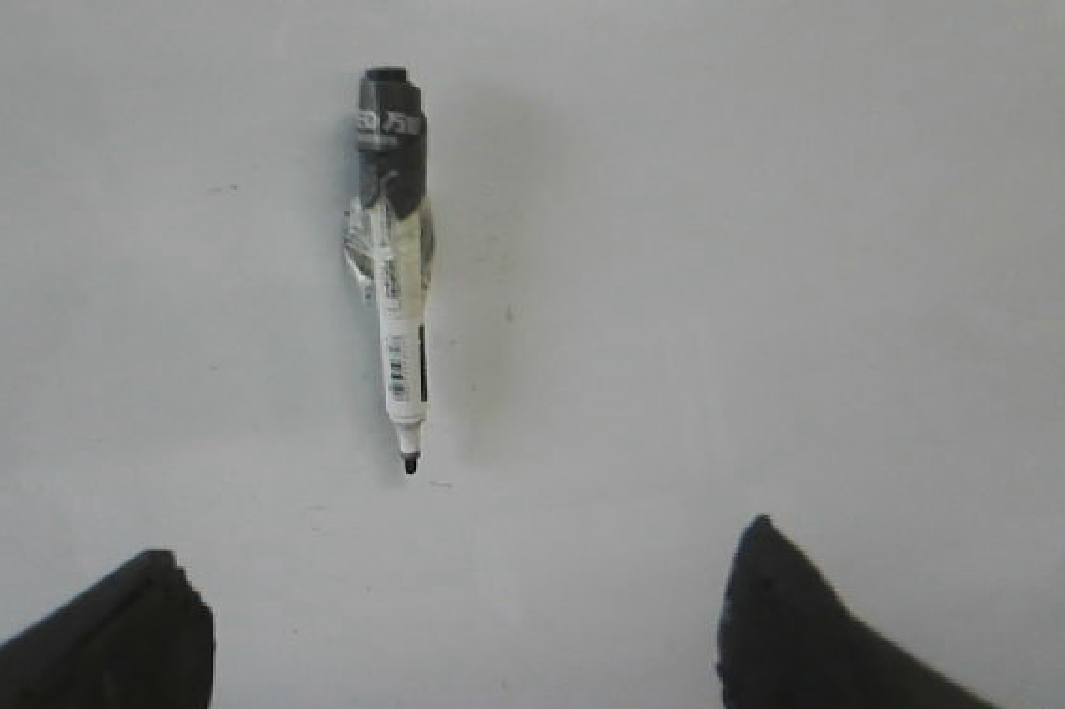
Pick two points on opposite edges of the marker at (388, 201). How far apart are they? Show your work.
Actual span: about 11.0 cm
Opposite edges: (388, 66), (388, 416)
Span in pixels = 416 - 66 = 350 px
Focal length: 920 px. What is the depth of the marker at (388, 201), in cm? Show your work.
Depth = focal length * actual span / span in pixels = 920 * 11.0 / 350 = 28.9 cm
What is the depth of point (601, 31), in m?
0.288
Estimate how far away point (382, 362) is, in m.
0.304
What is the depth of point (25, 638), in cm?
8.9
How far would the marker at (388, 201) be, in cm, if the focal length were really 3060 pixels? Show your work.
Depth = focal length * actual span / span in pixels = 3060 * 11.0 / 350 = 96.2 cm
